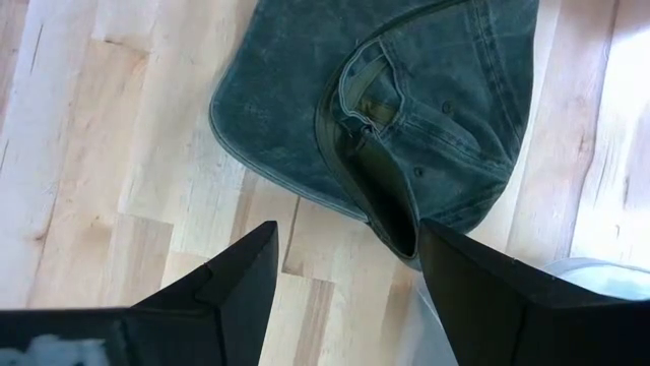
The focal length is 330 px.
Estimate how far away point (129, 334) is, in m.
0.04
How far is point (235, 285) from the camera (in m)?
0.07
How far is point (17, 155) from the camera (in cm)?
24.2
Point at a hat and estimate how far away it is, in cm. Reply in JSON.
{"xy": [371, 106], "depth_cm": 25.5}
